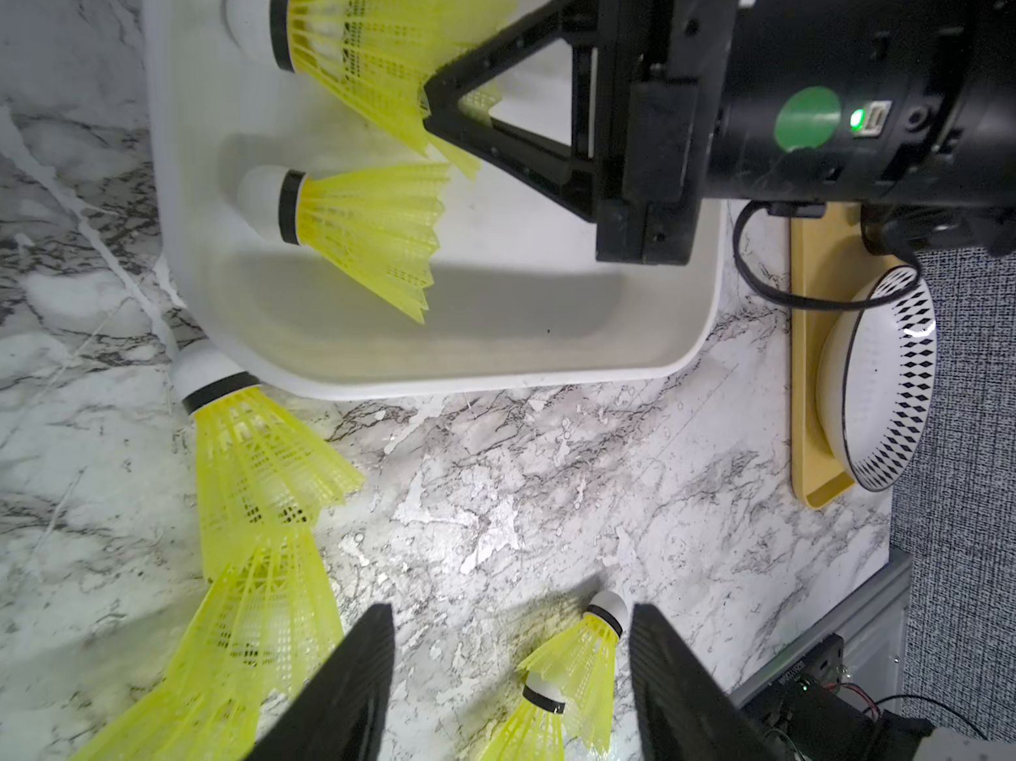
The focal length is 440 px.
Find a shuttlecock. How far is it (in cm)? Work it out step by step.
Location: (367, 214)
Endpoints: (243, 214), (437, 244)
Size in the image = √((437 - 243)² + (244 - 214)²) = 196 px
True size ≈ 7.9 cm
Distance from the camera = focal length × true size / size in the image = 440 × 7.9 / 196 = 17.7 cm
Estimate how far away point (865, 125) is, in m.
0.114
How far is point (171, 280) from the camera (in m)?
0.171
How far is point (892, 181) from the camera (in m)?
0.125
